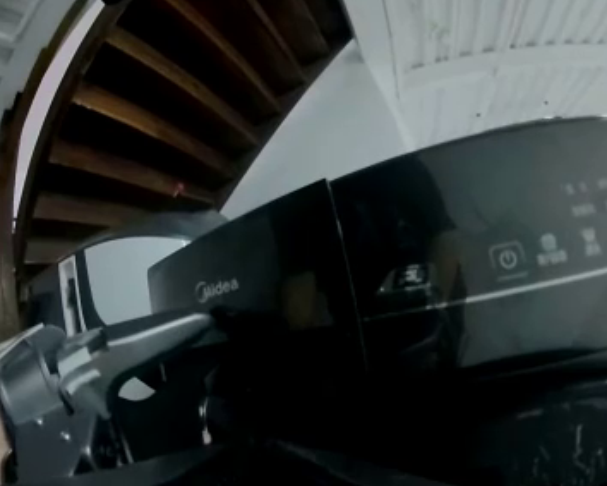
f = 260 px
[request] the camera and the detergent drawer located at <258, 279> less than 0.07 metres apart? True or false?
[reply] False
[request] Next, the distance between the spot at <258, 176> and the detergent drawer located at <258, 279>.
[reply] 1903 millimetres
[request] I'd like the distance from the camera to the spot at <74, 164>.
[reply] 972 millimetres
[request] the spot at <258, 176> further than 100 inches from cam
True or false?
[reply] False
